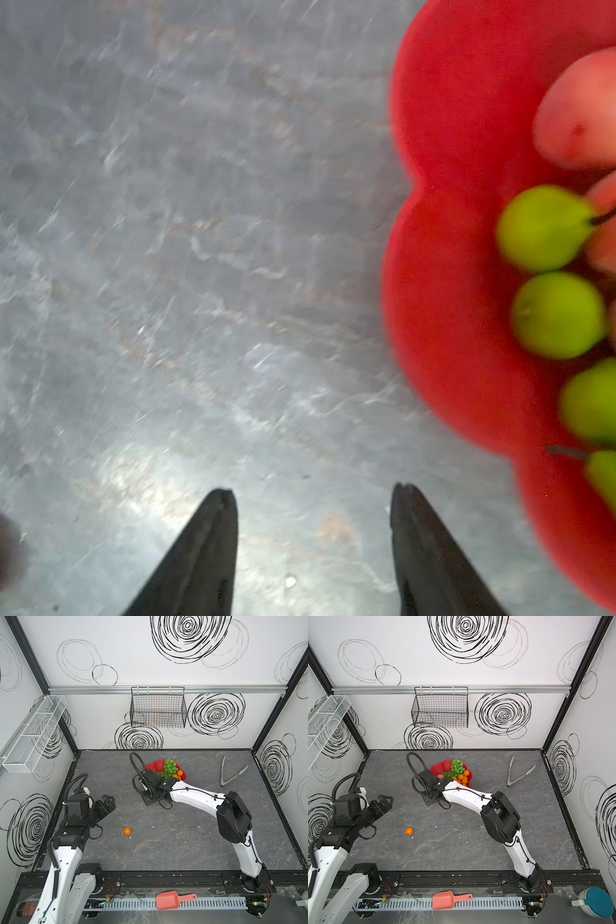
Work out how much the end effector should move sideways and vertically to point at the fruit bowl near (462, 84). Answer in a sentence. Move 5.6 cm right and 8.3 cm up to align with the fruit bowl near (462, 84).
